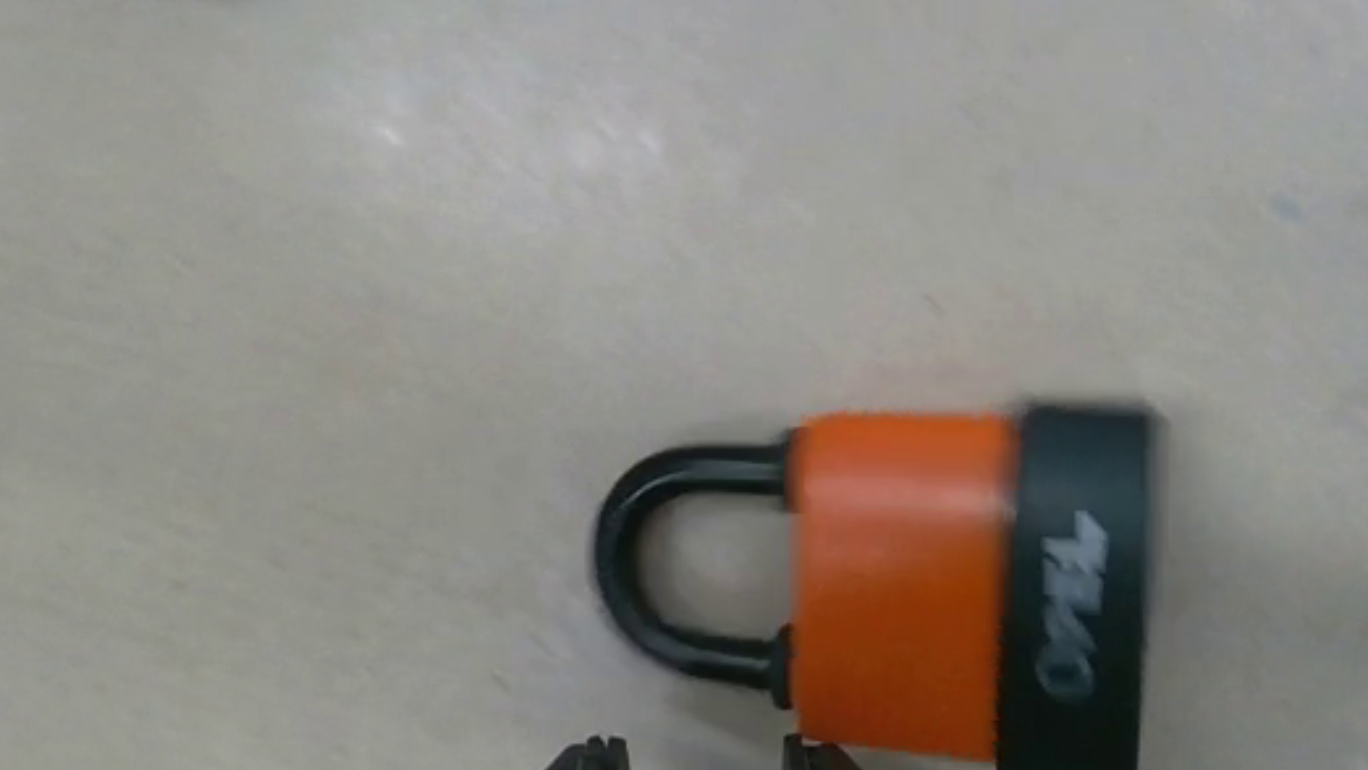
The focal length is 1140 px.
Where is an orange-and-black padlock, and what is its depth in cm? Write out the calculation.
Position in the image: (957, 650)
Edge pixels: (861, 744), (880, 414)
Apparent span = sqrt((880 - 861)^2 + (744 - 414)^2) = 331 px
Actual span ≈ 4.0 cm
Depth = focal length * actual span / apparent span = 1140 * 4.0 / 331 = 13.8 cm
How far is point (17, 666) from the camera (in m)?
0.199
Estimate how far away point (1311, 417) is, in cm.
13.8
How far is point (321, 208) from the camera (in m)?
0.163
